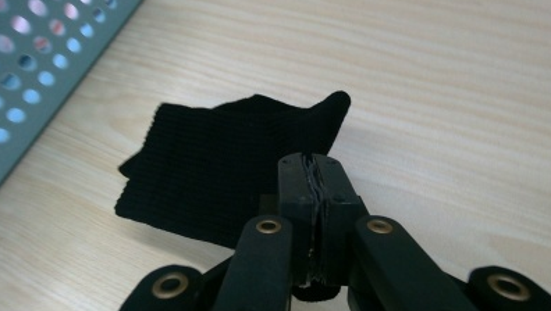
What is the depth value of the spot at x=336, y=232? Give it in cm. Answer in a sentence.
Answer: The spot at x=336, y=232 is at a depth of 7.7 centimeters.
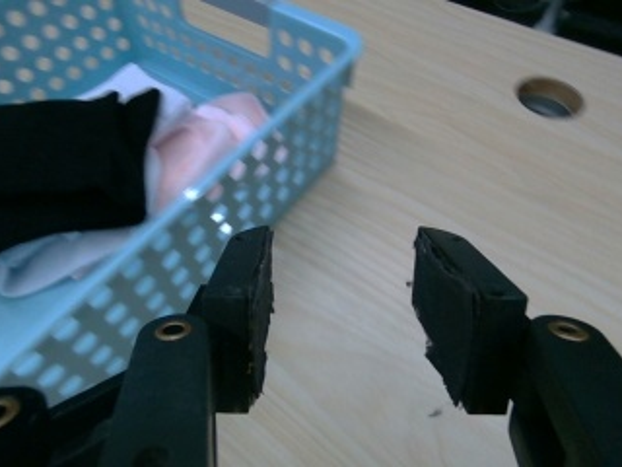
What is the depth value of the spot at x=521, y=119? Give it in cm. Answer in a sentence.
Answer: The spot at x=521, y=119 is at a depth of 30.5 centimeters.
